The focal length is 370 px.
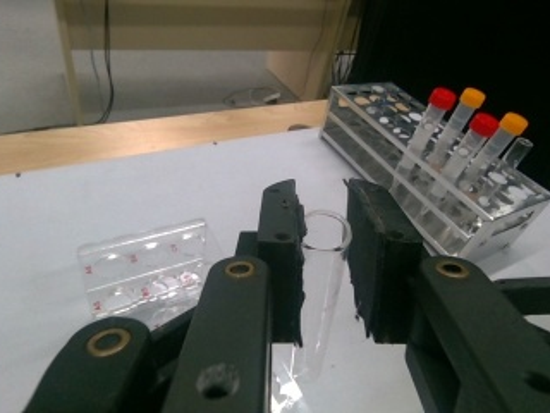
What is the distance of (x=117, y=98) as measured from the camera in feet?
5.83

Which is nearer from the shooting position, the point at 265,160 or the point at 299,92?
the point at 265,160

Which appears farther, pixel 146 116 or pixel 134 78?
pixel 134 78

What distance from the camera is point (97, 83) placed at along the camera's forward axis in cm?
154.1

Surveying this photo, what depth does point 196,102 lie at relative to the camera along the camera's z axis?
189.4cm

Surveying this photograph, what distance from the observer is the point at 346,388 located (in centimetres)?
25.6

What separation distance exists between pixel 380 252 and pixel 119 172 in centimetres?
34.9

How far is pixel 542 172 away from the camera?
0.93 m

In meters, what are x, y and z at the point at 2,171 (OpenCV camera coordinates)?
(-0.274, -0.036, 0.379)

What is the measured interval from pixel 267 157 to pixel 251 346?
397mm

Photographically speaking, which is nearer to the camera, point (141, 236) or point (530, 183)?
point (141, 236)

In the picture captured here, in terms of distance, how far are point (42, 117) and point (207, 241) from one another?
167.8cm

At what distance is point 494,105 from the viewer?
3.378ft

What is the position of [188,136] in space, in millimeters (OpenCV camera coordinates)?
(-111, -90, 482)

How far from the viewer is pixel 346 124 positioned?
1.475 feet

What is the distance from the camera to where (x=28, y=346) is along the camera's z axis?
0.24 m

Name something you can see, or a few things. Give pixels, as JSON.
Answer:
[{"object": "clear uncapped tube", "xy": [320, 284]}]

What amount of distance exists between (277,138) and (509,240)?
0.29m
